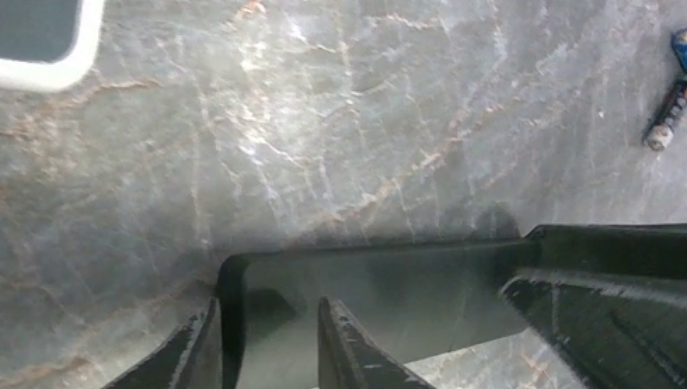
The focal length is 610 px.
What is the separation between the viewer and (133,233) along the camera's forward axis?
0.441 feet

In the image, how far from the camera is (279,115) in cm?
15.7

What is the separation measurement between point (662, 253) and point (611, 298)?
46 millimetres

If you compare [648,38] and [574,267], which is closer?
[574,267]

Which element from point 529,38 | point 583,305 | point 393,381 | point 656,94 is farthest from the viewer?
point 656,94

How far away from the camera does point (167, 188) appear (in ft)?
0.45

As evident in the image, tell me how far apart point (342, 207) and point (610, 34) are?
156 millimetres

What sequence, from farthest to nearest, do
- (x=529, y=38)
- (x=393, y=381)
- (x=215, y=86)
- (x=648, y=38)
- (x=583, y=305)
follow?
(x=648, y=38), (x=529, y=38), (x=583, y=305), (x=215, y=86), (x=393, y=381)

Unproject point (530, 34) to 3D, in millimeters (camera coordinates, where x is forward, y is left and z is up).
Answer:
(227, -65, 56)

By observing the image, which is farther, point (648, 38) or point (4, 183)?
point (648, 38)

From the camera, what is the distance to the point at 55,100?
0.12 metres

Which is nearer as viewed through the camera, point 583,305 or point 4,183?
point 4,183

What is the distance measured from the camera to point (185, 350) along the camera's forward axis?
0.340ft

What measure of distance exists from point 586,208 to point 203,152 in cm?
20.7

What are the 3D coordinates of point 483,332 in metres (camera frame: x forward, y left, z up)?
(0.228, -0.051, -0.051)

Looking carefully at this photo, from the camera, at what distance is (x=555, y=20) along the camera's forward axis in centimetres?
23.5

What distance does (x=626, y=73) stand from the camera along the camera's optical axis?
0.938 ft

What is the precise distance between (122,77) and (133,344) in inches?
2.47

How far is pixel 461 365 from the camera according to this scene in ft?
0.82

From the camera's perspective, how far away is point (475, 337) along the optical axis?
226mm

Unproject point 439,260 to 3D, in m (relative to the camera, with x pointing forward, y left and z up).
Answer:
(0.200, -0.030, -0.022)

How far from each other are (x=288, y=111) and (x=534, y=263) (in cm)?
13.2

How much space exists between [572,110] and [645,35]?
6.2 cm
